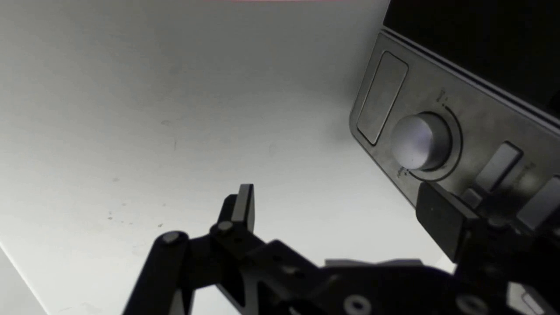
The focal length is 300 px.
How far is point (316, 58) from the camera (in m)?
0.212
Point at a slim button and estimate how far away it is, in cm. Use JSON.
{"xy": [498, 166], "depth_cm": 13.1}
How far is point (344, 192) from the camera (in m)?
0.317
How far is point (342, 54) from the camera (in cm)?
21.6
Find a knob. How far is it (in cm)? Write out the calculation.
Position in the image: (420, 142)
Endpoints: (391, 149), (449, 136)
Size in the image = √((449 − 391)² + (149 − 136)²) = 59 px
Actual size ≈ 3.1 cm
Distance = focal length × actual size ÷ size in the image = 300 × 3.1 ÷ 59 = 15.8 cm
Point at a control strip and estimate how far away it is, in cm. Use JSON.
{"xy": [485, 120], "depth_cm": 13.5}
